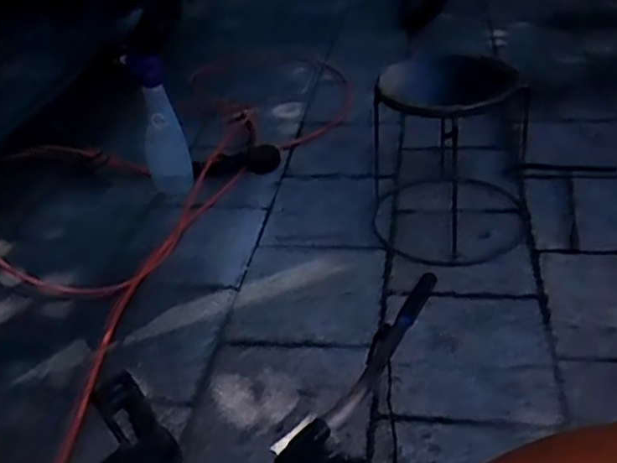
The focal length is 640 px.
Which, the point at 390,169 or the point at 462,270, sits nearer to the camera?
the point at 462,270

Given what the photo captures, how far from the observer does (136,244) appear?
118.9 cm

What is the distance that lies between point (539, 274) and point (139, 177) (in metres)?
0.809

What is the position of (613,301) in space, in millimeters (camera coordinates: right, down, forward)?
(470, 108, 967)

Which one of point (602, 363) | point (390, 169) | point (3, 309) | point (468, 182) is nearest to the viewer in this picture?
point (602, 363)

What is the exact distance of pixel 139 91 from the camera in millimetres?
1214

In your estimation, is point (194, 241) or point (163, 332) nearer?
point (163, 332)

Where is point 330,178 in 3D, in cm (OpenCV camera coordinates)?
(4.6, -11.0, 131.7)

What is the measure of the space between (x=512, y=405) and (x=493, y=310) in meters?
0.180

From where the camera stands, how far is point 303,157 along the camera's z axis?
1.358m

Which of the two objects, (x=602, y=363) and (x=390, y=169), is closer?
(x=602, y=363)

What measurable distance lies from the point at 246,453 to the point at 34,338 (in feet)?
1.421

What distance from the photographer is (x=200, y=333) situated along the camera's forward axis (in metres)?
0.995

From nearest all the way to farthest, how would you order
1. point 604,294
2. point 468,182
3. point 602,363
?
point 602,363 < point 604,294 < point 468,182

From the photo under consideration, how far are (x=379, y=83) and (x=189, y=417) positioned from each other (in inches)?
22.70

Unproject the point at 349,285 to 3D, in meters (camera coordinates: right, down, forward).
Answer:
(0.066, 0.088, 1.036)

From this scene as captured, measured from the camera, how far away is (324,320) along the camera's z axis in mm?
985

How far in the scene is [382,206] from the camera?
120.4 centimetres

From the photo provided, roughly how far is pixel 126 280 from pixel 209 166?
0.344 meters

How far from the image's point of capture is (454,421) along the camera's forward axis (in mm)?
828

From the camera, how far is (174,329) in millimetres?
986

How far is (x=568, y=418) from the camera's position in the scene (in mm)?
810

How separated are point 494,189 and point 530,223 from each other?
0.115m
